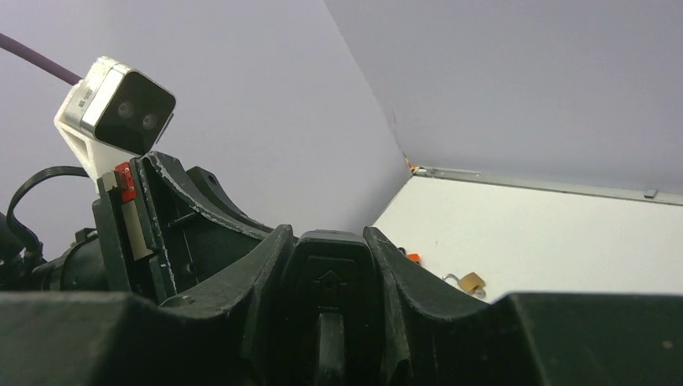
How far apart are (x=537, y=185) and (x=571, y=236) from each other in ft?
0.496

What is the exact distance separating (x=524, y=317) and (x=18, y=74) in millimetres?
687

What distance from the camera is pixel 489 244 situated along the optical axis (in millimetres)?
685

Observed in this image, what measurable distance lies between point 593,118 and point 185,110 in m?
0.701

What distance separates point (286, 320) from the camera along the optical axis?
0.334ft

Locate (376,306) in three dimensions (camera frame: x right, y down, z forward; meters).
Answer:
(0.010, 0.032, 0.104)

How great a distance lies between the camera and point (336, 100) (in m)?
0.853

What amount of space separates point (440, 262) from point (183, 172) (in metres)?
0.608

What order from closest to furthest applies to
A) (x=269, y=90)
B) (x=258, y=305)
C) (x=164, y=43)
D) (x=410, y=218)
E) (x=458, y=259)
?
1. (x=258, y=305)
2. (x=164, y=43)
3. (x=458, y=259)
4. (x=269, y=90)
5. (x=410, y=218)

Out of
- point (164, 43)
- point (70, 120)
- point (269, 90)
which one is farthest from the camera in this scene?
point (269, 90)

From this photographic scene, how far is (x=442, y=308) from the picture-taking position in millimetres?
69

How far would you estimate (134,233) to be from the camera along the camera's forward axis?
0.510 feet

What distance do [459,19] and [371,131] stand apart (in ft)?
1.175

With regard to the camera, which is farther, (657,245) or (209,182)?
(657,245)

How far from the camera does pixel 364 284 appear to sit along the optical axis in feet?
0.333

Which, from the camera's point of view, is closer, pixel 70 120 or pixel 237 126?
pixel 70 120

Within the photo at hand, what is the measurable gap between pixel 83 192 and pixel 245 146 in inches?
11.22

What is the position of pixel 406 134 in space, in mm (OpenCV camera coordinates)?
(167, -152, 948)

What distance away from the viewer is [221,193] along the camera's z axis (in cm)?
20.9

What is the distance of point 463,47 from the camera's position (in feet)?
2.190

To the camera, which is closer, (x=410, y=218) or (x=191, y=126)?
(x=191, y=126)

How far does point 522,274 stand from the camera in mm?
609

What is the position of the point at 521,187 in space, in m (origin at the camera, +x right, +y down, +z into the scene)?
(0.373, -0.012, 0.757)
